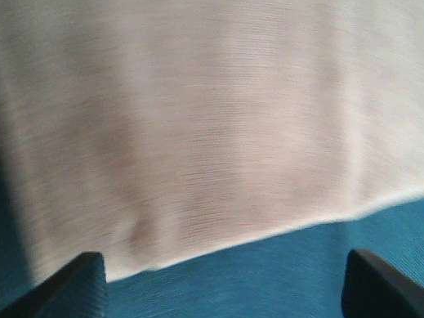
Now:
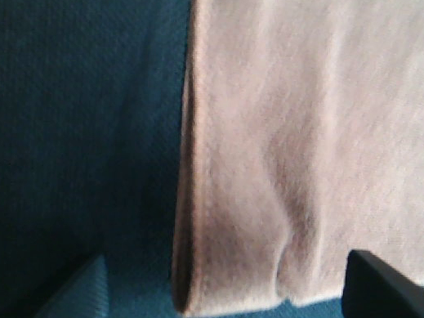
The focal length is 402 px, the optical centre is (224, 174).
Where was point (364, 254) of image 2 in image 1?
on the gripper
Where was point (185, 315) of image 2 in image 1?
hidden
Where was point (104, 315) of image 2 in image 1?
on the gripper
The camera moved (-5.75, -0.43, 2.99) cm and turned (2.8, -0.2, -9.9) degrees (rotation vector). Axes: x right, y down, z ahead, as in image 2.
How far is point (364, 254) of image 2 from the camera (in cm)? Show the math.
In image 1: it moves with the camera, so can't triangulate
Estimated depth ≈ 11.3 cm
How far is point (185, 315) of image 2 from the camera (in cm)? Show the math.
In image 1: hidden, so can't triangulate
Estimated depth ≈ 12.7 cm
